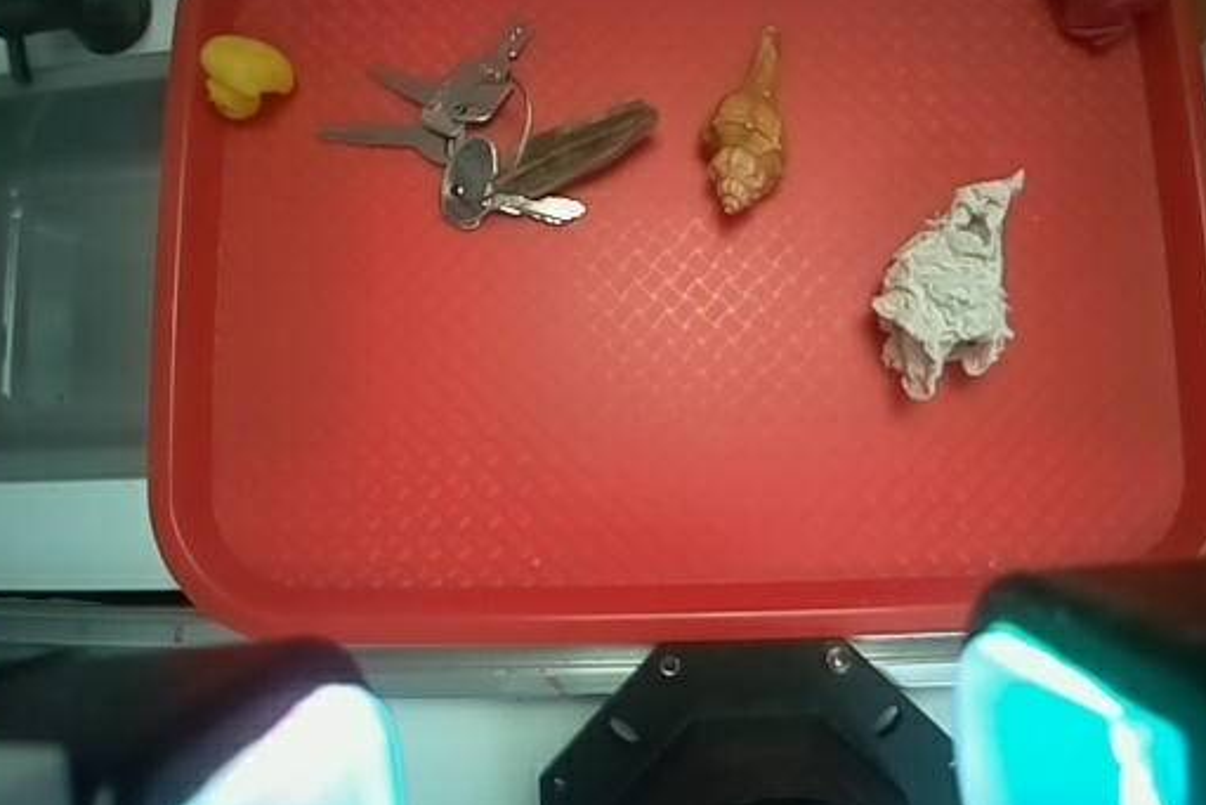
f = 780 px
Which way the white crumpled paper wad moves to reach the yellow rubber duck, left or right in the image: left.
Considering only the image's vertical axis, the way the red tray at column 678, row 522 lies from the flat striped leaf-shaped fob is down.
Moving the red tray at column 678, row 522 over to the yellow rubber duck requires a horizontal shift in the frame to the left.
Left/right direction to push the shell to the yellow rubber duck: left.
The vertical direction in the picture that takes the yellow rubber duck to the white crumpled paper wad is down.
Compared with the flat striped leaf-shaped fob, the white crumpled paper wad sits to the right in the photo.
Sliding the white crumpled paper wad over to the shell would move it in the image in this vertical direction: up.
